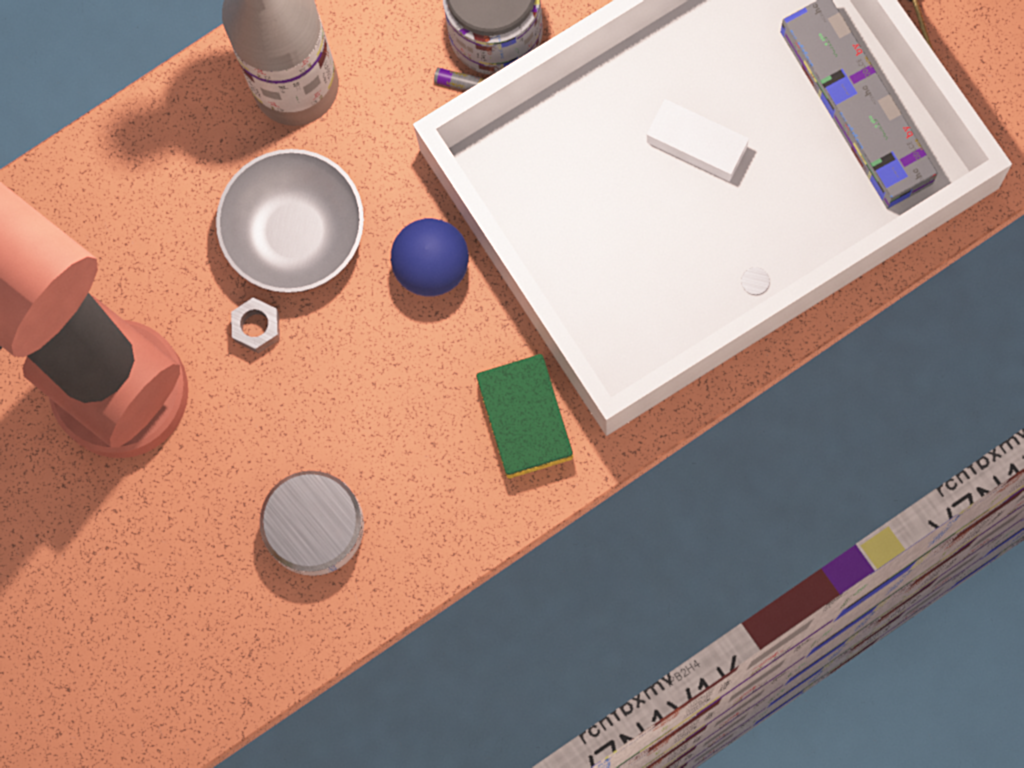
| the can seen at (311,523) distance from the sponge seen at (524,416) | 0.20m |
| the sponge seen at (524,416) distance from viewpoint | 2.20m |
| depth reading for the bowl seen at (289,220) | 2.26m |
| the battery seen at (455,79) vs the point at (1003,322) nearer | The battery seen at (455,79) |
